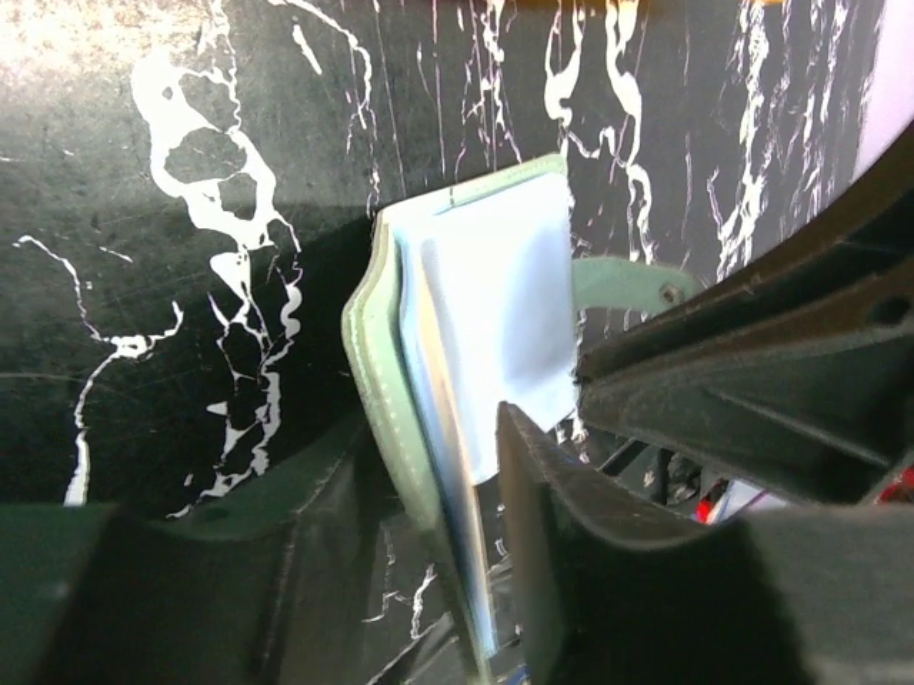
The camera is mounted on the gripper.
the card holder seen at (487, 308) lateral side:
Right.
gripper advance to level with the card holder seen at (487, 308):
4cm.
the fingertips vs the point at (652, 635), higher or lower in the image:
Higher.
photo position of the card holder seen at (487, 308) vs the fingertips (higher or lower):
Higher.
